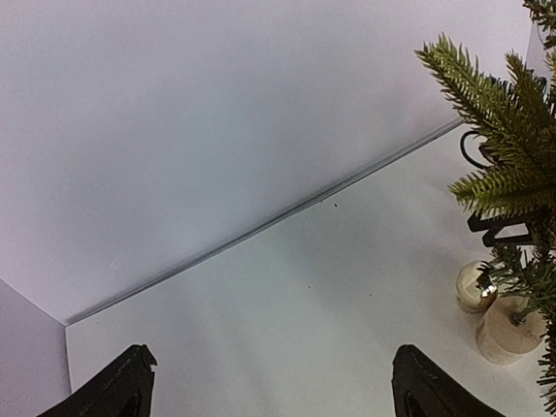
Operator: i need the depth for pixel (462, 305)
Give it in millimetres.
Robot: 352 millimetres
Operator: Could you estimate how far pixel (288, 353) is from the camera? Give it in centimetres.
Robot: 36.8 centimetres
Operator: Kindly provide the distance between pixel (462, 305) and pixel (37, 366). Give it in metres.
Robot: 0.563 metres
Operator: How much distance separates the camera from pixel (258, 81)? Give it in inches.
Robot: 14.6 inches
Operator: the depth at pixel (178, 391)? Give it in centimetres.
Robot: 35.8 centimetres
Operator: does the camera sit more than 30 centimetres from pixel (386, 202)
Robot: yep
